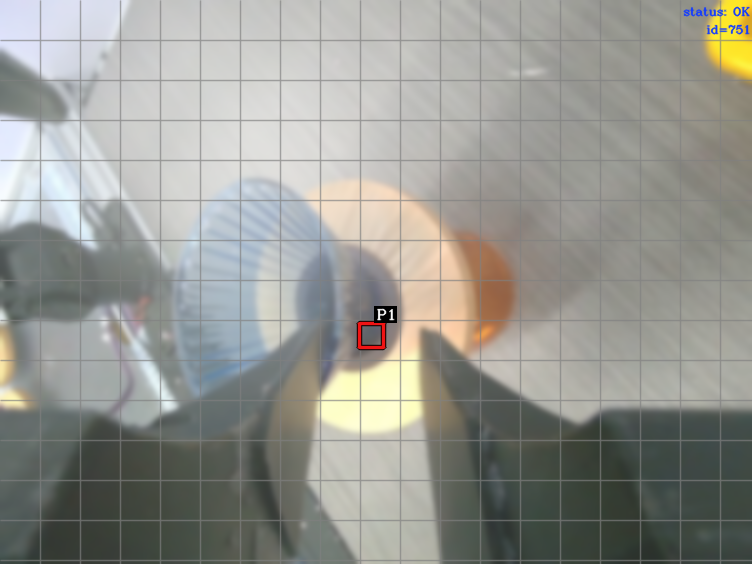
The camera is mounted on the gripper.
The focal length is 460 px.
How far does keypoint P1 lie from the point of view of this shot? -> 0.211 metres
